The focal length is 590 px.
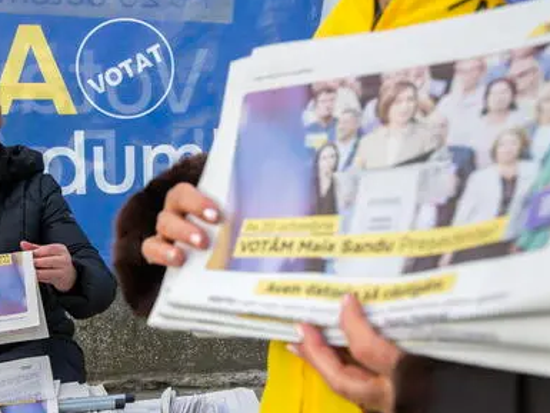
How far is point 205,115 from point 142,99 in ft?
0.90

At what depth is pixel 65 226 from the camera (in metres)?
1.53

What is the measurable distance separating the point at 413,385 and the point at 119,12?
2.17 metres

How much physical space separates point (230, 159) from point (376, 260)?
0.71ft

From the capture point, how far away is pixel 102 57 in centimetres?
232

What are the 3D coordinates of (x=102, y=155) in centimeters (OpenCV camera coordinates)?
(-71, -21, 237)

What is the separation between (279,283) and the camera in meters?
0.54

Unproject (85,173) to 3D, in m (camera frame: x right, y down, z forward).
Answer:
(-0.78, -0.14, 2.36)

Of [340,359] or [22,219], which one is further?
[22,219]

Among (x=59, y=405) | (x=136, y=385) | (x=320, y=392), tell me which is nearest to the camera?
(x=320, y=392)

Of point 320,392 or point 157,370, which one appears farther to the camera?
point 157,370

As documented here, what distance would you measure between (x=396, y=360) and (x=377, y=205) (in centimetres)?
13

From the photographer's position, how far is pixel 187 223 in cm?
64

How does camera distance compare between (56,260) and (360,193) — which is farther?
(56,260)

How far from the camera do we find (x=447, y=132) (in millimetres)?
513

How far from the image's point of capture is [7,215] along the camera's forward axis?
1.48m

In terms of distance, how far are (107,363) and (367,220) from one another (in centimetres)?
235

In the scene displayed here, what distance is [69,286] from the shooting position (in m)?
1.41

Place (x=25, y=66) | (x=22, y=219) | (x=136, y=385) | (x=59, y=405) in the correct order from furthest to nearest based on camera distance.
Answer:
(x=136, y=385)
(x=25, y=66)
(x=22, y=219)
(x=59, y=405)

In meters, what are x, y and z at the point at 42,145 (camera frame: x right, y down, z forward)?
(-0.94, -0.25, 2.29)

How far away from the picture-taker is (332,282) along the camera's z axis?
513 mm

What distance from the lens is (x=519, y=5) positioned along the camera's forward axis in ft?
1.64

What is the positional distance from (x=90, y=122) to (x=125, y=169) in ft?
0.78
